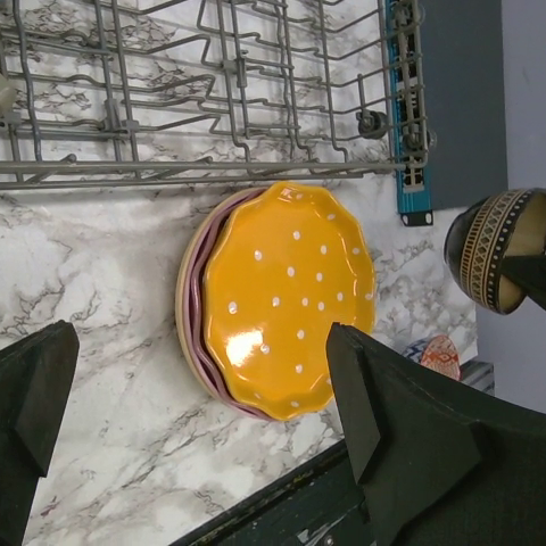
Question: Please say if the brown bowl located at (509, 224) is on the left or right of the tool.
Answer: right

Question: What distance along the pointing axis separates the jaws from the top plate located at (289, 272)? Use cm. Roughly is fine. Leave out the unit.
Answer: 17

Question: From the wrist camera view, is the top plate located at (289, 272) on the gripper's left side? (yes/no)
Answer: No.

